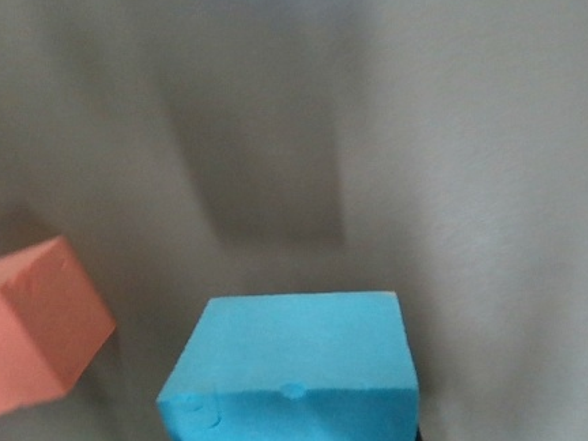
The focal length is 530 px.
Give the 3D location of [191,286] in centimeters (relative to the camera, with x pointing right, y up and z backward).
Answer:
(-5.6, -3.7, -29.4)

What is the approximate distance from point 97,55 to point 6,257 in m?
0.123

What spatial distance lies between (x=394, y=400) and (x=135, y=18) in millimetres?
209

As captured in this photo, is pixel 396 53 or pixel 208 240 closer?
pixel 396 53

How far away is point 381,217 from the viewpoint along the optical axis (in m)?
0.267

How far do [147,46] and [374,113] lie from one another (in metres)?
0.108

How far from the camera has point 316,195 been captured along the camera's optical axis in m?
0.267

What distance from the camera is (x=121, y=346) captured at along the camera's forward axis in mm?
313

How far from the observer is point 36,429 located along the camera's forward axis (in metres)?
0.344

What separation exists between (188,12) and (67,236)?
133 mm

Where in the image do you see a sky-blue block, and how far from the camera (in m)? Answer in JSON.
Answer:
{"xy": [294, 434], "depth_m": 0.121}

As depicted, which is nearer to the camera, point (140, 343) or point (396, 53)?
point (396, 53)

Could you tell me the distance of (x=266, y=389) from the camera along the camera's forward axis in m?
0.118

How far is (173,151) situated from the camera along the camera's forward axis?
26.9cm

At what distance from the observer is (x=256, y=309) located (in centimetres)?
16.1

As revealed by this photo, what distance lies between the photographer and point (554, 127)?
0.792ft

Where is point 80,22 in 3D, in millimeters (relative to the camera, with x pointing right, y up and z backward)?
(-95, 89, -253)

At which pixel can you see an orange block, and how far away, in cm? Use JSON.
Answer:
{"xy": [7, 327], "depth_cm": 24.2}

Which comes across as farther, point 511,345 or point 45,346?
point 511,345
